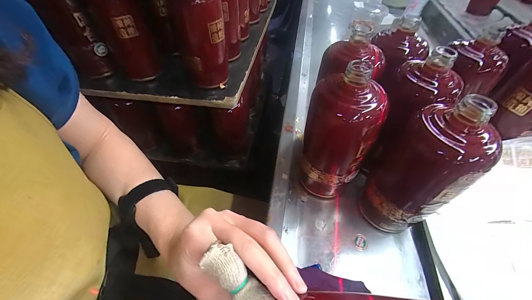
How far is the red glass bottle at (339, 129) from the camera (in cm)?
29.0
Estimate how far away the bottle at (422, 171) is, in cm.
26.0
